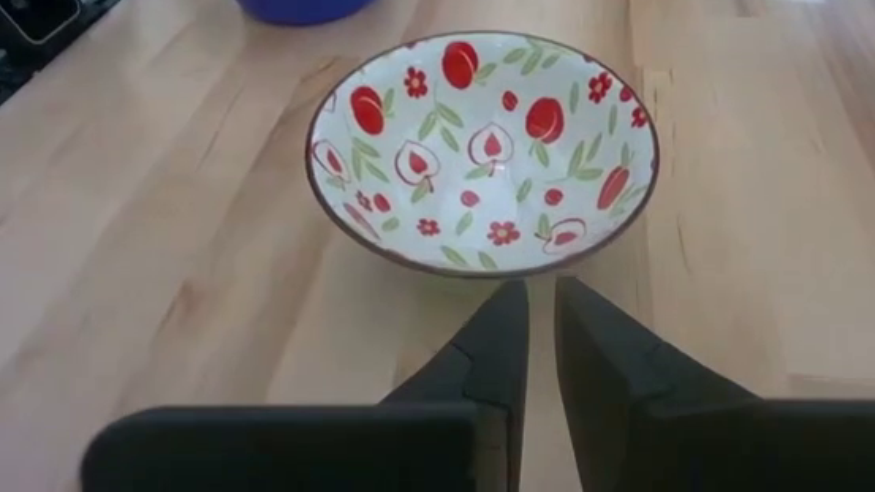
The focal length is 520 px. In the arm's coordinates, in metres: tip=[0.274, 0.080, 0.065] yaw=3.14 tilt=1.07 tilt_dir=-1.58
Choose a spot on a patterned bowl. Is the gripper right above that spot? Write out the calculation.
Patterned bowl: at (481, 152)
Spot straight below the gripper: (529, 427)
Offset right in the image ≈ -0.018 m
Offset up in the image ≈ 0.113 m
Image right, in the arm's axes = (cos(yaw), sin(yaw)) = (cos(3.14), sin(3.14)) = (-1.000, 0.002)
Image up, in the arm's axes = (-sin(yaw), cos(yaw)) = (-0.002, -1.000)
Move = offset right · image right + offset up · image up = -0.018 · (-1.000, 0.002) + 0.113 · (-0.002, -1.000) = (0.018, -0.113) m
Goal = tip + move = (0.274, 0.080) + (0.018, -0.113) = (0.292, -0.033) m
Distance to move = √(0.018² + (-0.113)²) = 0.114 m
Lined up (within 0.02 m)? 0.114 ≥ 0.02, so no
